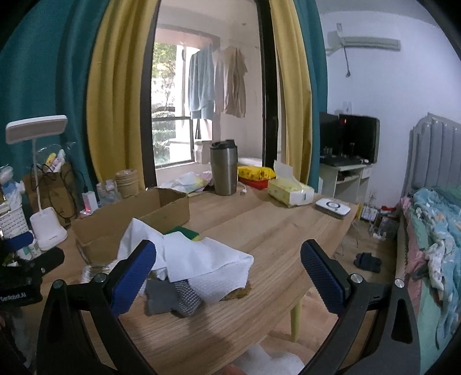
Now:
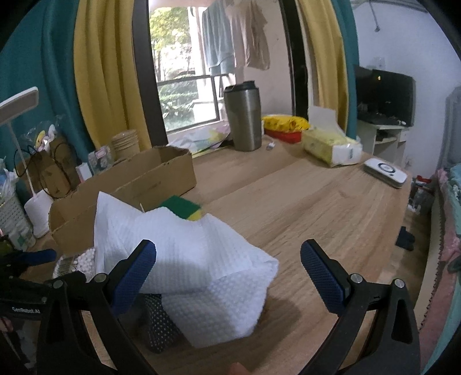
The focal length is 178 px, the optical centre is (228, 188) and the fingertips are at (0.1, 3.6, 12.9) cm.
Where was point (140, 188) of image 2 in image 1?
[156, 218]
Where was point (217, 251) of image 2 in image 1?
[218, 254]
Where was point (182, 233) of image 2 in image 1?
[195, 246]
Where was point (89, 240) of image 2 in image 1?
[114, 253]
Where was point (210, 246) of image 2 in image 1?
[212, 252]
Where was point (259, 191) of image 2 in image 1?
[237, 224]
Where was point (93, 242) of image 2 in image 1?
[116, 255]
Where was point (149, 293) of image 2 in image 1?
[178, 280]
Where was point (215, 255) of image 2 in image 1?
[217, 256]
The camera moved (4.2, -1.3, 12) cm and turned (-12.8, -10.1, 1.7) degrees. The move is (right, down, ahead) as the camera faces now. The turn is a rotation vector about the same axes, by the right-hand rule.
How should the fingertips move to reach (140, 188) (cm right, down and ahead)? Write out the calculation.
In image 1: (156, 218)
Lens distortion: small
With the camera's turn undone = (156, 218) rotated by (12.8, 10.1, -1.7) degrees = (191, 179)
Shift in x = 191 - 140 = 51 px
Pixels from centre = 191 - 228 = -37 px
Depth = (focal length · move right - pixels from centre · move ahead) / shift = (178 · 4.2 - (-37) · 12) / 51 = (747.6 - (-444)) / 51 = 1191.6 / 51 = 23.4 cm
Right of the camera ≈ -12.7 cm
Down from the camera ≈ 0.0 cm
Offset = (right, down, depth) - fingertips = (-12.7, 0.0, 23.4) - (0.1, 3.6, 12.9) = (-12.8, -3.6, 10.5) cm
Would closing now pinch that exact spot? no
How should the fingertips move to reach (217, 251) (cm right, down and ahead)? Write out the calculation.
In image 1: (218, 254)
Lens distortion: small
With the camera's turn undone = (218, 254) rotated by (12.8, 10.1, -1.7) degrees = (251, 212)
Shift in y = 212 - 251 = -39 px
Pixels from centre = 212 - 188 = 24 px
Depth = (focal length · move down - pixels from centre · move ahead) / shift = (178 · (-1.3) - 24 · 12) / (-39) = (-231.4 - 288) / (-39) = -519.4 / (-39) = 13.3 cm
Right of the camera ≈ -0.8 cm
Down from the camera ≈ 5.0 cm
Offset = (right, down, depth) - fingertips = (-0.8, 5.0, 13.3) - (0.1, 3.6, 12.9) = (-0.9, 1.4, 0.4) cm
Would closing now pinch that exact spot? maybe
